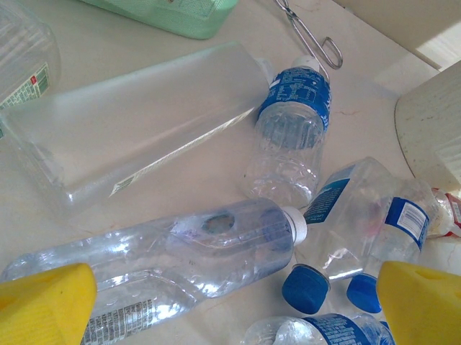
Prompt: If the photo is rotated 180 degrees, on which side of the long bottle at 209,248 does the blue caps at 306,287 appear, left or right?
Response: Left

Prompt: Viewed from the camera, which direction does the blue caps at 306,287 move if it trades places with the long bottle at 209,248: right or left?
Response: Left

